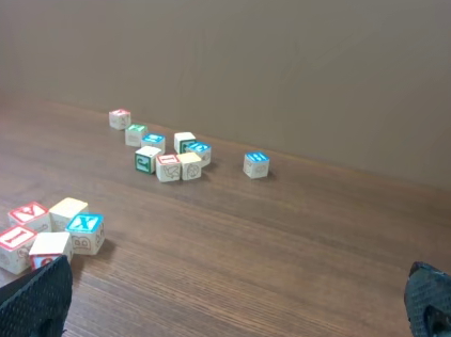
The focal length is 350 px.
[request] Approach-axis distance from fingertips to the circle at (49, 234), please.
Options: 108 millimeters | 197 millimeters
[reply] 197 millimeters
[request] In order to align with the circle at (49, 234), should the arm translate left or right?
Options: right | left
[reply] left
